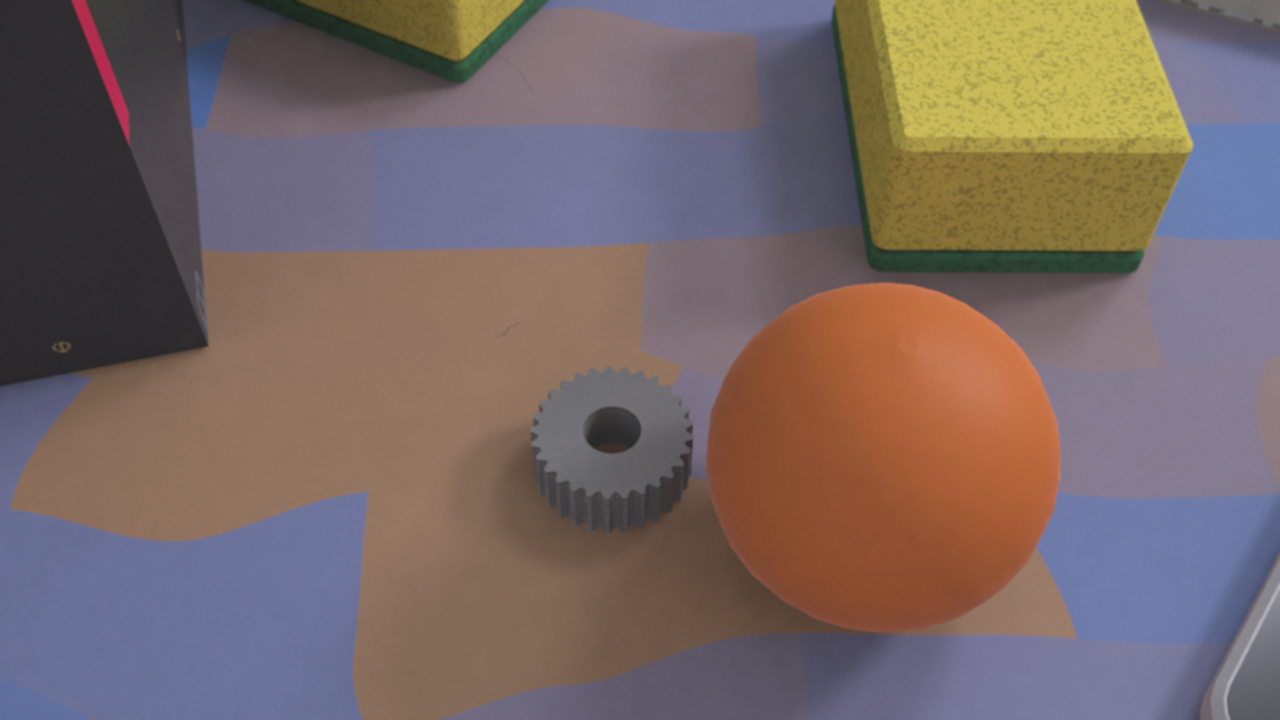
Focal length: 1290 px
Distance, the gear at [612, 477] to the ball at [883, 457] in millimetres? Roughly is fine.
60
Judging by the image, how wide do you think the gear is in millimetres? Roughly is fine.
29
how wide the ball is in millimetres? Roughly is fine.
53
